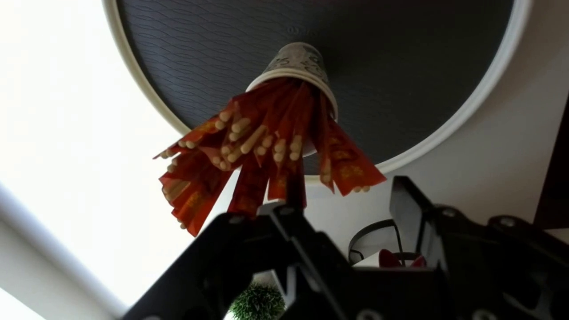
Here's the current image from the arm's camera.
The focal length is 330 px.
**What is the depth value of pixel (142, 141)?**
That's 20.2 in.

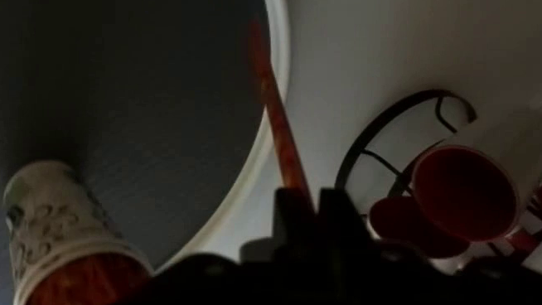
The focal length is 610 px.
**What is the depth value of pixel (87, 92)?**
That's 16.9 in.

